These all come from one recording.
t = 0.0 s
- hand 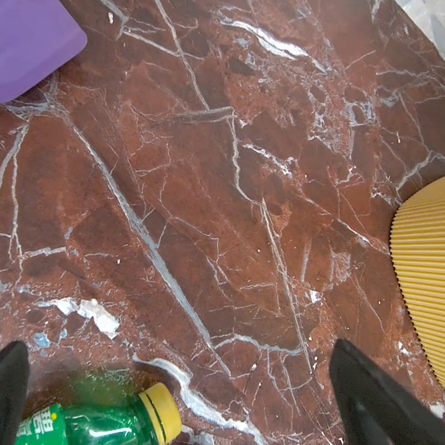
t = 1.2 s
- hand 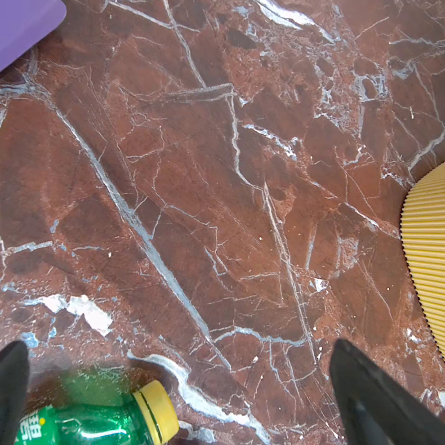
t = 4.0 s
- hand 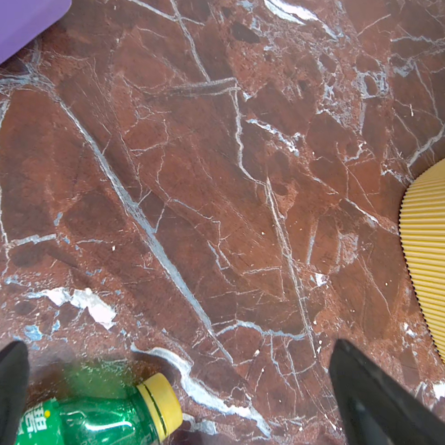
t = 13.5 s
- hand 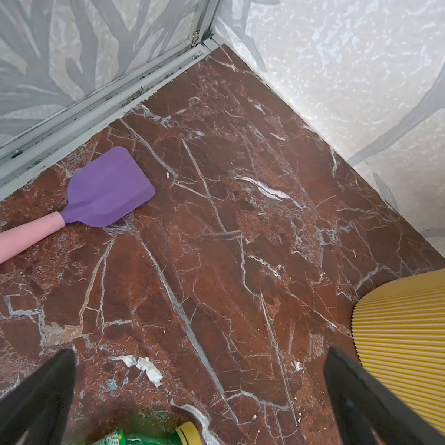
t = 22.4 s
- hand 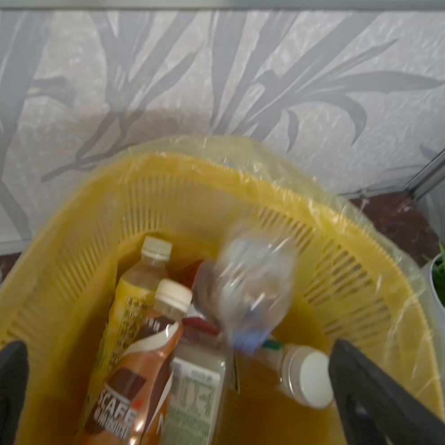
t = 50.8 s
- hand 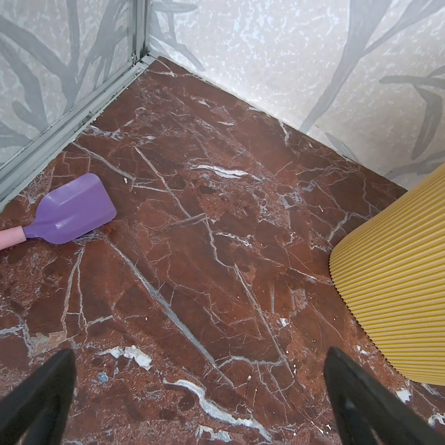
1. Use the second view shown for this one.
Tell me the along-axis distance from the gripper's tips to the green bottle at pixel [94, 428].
About 3.3 centimeters, forward only.
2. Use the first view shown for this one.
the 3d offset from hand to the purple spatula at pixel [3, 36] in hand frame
Move 11.3 centimeters left, 8.1 centimeters up and 16.0 centimeters forward.
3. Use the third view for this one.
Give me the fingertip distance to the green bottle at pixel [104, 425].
It's 11.1 centimeters.
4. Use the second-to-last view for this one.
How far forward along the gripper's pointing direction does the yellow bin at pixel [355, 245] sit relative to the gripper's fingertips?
Close to 11.8 centimeters.
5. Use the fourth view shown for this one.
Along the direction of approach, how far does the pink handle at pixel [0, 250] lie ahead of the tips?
It's 13.1 centimeters.
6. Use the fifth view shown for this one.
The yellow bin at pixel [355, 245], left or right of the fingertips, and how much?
About 13.3 centimeters right.
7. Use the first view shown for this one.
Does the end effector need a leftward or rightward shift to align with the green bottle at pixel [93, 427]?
From what I can see, left.
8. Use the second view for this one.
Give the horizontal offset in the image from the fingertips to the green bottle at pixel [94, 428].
For the green bottle at pixel [94, 428]: 4.6 centimeters left.
